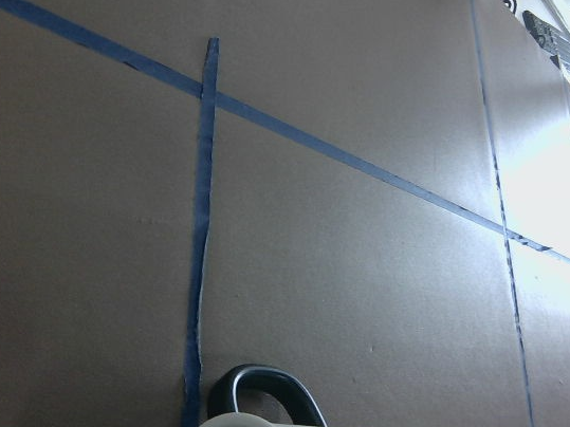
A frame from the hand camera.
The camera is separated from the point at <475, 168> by 53 centimetres.
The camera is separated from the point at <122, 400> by 21 centimetres.
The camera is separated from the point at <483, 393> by 42 centimetres.
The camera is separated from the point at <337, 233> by 33 centimetres.
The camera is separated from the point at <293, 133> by 32 centimetres.
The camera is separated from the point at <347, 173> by 36 centimetres.
